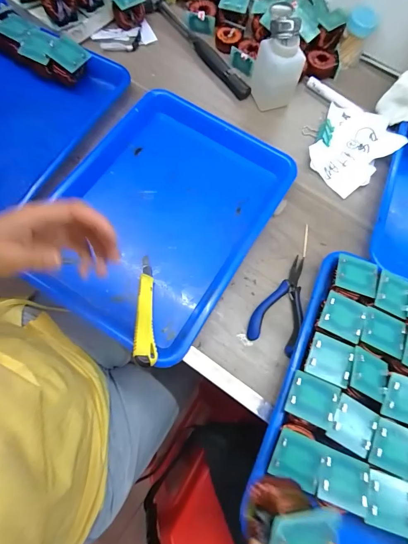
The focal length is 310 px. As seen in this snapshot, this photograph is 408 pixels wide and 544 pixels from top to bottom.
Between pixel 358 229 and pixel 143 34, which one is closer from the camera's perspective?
pixel 358 229

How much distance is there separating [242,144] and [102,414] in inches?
16.74

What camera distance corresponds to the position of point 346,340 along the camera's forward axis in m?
0.344

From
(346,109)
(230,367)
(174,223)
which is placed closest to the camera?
(230,367)

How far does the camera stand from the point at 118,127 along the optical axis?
0.465 metres

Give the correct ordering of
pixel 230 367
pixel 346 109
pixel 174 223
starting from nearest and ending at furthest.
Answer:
pixel 230 367
pixel 174 223
pixel 346 109

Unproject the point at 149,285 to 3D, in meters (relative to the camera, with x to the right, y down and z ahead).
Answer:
(-0.067, 0.016, 0.383)

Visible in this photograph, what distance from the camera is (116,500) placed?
435 millimetres

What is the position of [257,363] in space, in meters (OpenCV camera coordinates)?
(0.064, 0.110, 0.374)

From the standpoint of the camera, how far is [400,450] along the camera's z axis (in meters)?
0.311

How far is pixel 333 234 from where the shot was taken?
43.9 centimetres

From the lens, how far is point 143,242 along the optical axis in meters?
0.422

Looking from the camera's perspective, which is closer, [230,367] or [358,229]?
[230,367]

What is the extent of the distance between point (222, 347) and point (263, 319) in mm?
63

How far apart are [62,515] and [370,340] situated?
1.245 feet

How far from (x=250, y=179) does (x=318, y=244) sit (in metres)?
0.136

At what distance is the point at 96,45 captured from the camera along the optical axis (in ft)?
1.732

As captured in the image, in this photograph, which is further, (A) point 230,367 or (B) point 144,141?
(B) point 144,141

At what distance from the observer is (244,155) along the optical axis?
466 millimetres

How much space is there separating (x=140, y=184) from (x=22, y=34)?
10.93 inches

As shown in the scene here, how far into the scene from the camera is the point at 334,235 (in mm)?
438

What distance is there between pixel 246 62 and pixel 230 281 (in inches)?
14.43

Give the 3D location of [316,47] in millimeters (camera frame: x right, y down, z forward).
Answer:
(190, -380, 530)
